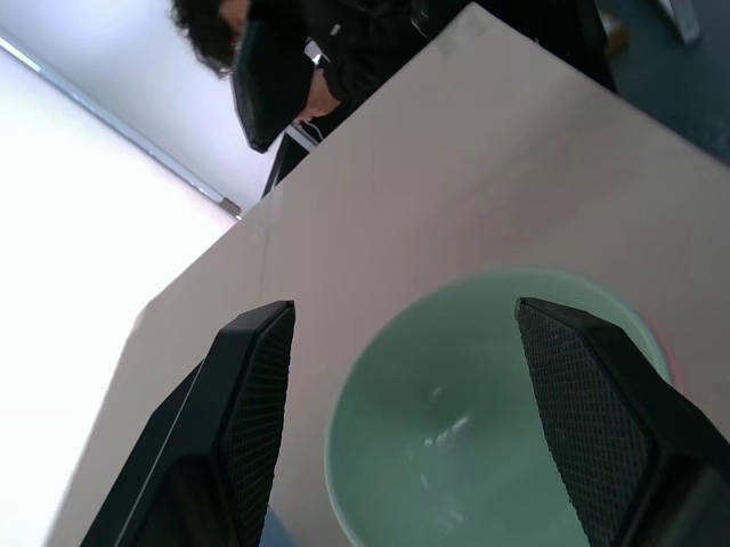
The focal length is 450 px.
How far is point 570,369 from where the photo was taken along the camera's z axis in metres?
0.08

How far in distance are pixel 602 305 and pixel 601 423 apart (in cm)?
12.4

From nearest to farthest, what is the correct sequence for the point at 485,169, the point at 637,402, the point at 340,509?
the point at 637,402 → the point at 340,509 → the point at 485,169

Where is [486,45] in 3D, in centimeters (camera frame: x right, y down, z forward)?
(12.7, -24.3, 46.9)

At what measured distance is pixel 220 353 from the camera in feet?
0.24

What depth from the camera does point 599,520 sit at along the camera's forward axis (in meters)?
0.07

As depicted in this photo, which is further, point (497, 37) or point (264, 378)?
point (497, 37)

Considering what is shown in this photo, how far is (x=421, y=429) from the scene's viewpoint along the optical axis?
0.22m

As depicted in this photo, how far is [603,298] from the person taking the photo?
17.6 cm

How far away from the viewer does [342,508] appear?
0.600 feet

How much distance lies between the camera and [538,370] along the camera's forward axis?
0.302ft

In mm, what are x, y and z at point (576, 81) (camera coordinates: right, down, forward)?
(159, -146, 334)

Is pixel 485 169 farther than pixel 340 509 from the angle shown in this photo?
Yes

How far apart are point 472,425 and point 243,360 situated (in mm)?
172

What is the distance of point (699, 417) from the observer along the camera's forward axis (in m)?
0.06

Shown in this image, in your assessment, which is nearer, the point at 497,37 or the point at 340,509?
the point at 340,509

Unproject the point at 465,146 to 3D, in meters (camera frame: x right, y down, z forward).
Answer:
(0.087, -0.112, 0.388)

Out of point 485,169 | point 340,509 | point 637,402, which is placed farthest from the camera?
point 485,169

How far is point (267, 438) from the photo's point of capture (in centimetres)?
7.6

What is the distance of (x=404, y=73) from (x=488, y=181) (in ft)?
1.24

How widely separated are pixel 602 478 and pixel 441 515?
149mm

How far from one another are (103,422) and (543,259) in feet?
2.20
